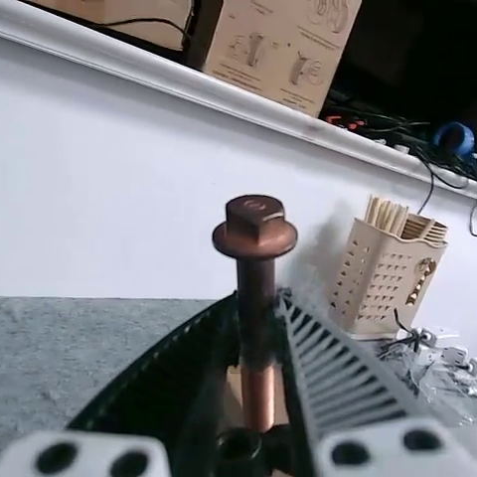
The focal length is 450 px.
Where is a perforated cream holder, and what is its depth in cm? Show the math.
Location: (386, 272)
Edges: (366, 337), (399, 237)
Apparent span = sqrt((399 - 366)^2 + (337 - 237)^2) = 105 px
True span ≈ 15.1 cm
Depth = focal length * true span / apparent span = 450 * 15.1 / 105 = 64.7 cm
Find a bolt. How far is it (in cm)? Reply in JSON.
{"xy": [255, 234], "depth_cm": 10.3}
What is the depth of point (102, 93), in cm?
43.0
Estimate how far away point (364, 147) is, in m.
0.63
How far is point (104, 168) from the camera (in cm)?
45.7
